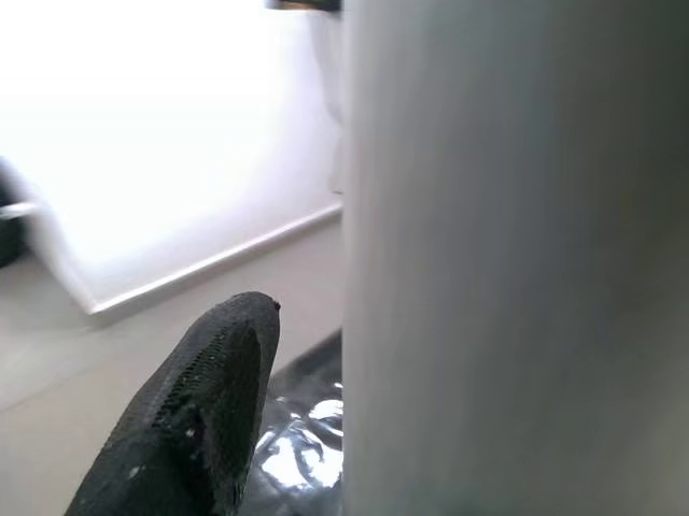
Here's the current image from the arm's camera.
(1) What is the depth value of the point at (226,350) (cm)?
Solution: 7.5 cm
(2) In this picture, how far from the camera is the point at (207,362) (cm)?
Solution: 7.1 cm
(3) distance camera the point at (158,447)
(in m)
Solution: 0.061 m
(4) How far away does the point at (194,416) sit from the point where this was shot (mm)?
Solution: 65 mm
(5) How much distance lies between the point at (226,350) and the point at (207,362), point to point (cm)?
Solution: 0.5 cm
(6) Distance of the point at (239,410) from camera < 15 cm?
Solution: Yes
